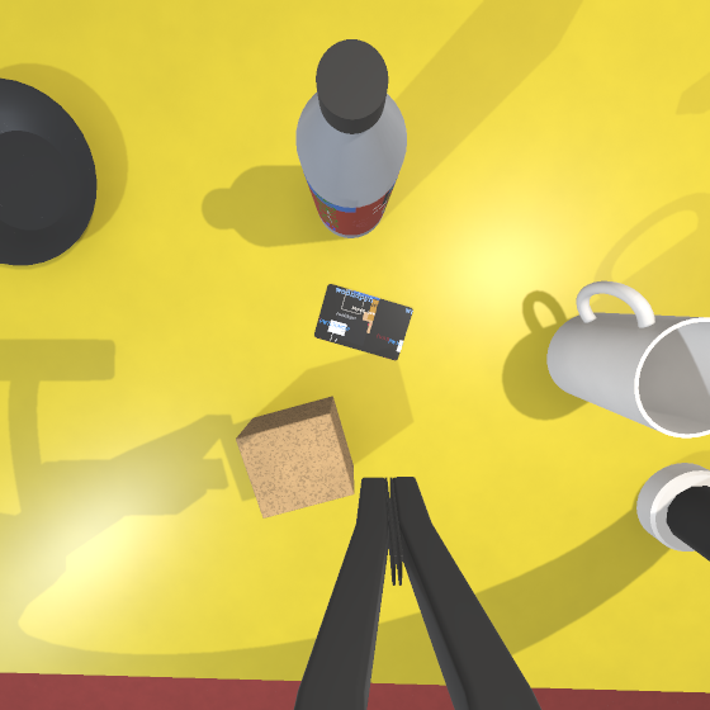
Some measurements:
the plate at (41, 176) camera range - 314 mm
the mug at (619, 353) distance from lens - 260 mm
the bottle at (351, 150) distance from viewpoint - 173 mm
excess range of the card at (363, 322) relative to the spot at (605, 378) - 71 mm
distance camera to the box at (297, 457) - 303 mm
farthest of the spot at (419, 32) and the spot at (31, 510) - The spot at (31, 510)
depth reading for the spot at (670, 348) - 303 mm
